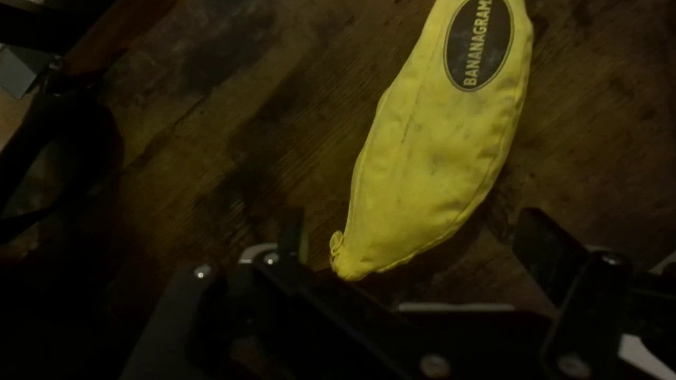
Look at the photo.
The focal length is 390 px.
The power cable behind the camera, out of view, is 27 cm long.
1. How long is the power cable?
27 cm
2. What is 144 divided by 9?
144 divided by 9 is 16.
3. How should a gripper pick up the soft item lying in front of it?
Close the jaws gently around its narrow middle and lift slowly, since the fabric can bend and its contents may shift.
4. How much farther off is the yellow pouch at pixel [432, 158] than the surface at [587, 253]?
8.4 centimeters
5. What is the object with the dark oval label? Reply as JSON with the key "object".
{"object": "Bananagrams pouch"}
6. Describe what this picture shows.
A yellow banana-shaped Bananagrams pouch lies on a dark, worn wooden surface, with black gripper parts in the foreground.
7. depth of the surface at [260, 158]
25.6 centimeters
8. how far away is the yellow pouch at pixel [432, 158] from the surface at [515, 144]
8.9 centimeters
